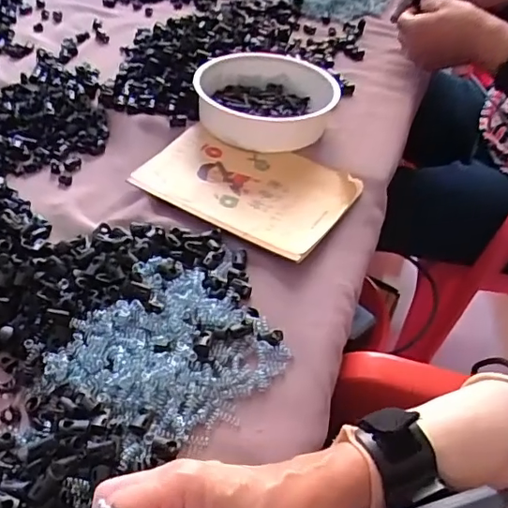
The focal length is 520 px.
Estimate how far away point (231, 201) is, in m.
0.542
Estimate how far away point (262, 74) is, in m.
0.594
